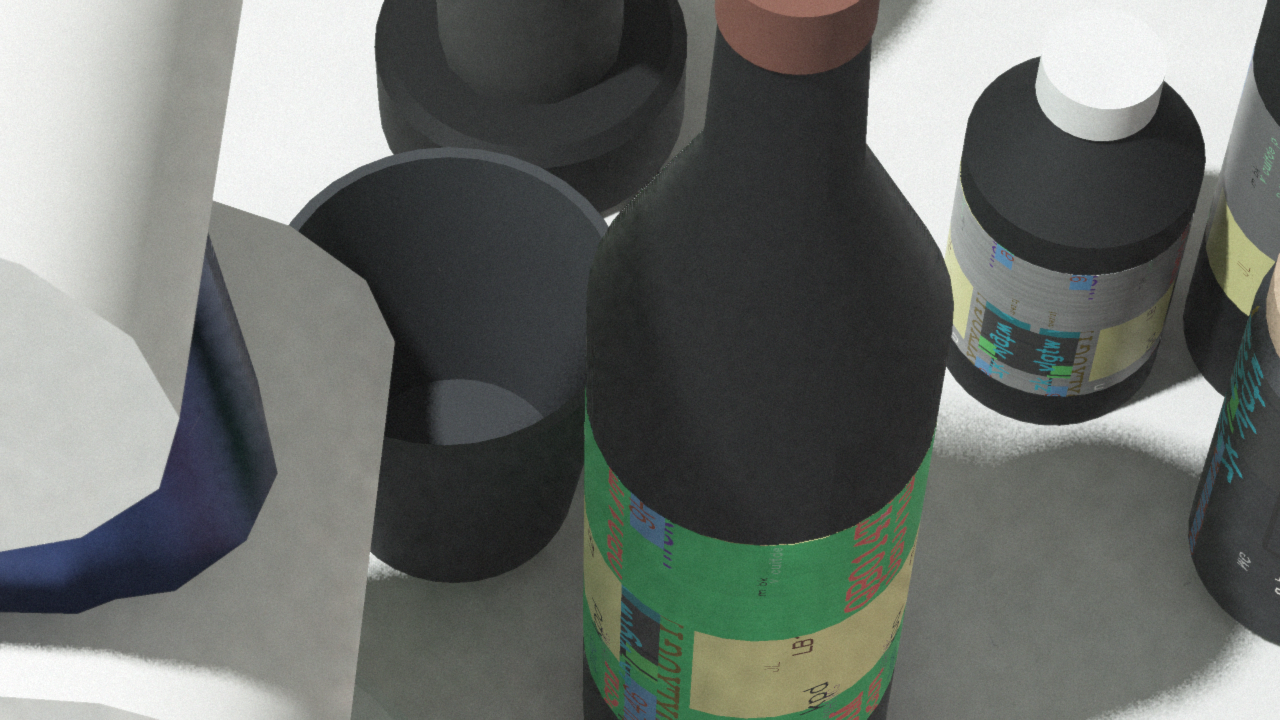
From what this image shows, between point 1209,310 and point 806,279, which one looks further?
point 1209,310

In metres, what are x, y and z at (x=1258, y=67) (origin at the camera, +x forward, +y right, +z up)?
(0.853, 0.148, 0.070)

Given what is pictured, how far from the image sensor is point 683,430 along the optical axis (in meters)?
0.718

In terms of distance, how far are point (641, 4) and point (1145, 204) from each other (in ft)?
0.553

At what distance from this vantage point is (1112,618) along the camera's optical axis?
90.9 centimetres

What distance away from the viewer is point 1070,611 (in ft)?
2.986

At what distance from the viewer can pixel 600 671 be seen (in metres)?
0.842

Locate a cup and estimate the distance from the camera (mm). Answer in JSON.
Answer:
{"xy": [470, 349], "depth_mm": 930}

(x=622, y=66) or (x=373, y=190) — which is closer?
(x=373, y=190)

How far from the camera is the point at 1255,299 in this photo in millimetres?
836

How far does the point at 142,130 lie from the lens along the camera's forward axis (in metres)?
0.542

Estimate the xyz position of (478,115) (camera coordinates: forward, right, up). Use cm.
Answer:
(94.6, -4.3, 6.5)

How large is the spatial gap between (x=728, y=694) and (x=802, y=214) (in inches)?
6.37

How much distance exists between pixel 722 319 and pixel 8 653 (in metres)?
0.156

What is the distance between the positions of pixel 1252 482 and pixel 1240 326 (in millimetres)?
73

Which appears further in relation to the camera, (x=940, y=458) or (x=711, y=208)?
(x=940, y=458)

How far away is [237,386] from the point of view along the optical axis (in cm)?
64.1

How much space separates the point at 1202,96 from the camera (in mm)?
997
